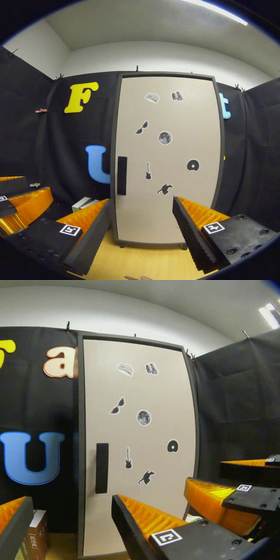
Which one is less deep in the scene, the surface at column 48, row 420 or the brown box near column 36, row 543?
The brown box near column 36, row 543.

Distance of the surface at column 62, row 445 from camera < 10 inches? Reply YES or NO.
NO.

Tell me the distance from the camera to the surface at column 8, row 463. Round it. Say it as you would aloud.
Twenty-three inches.

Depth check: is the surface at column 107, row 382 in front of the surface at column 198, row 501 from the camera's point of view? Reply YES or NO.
NO.

